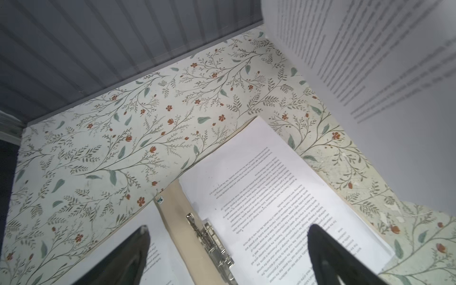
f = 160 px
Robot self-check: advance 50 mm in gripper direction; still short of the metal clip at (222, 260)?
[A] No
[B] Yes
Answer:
[B] Yes
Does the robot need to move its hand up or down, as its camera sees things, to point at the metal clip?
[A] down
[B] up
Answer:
[A] down
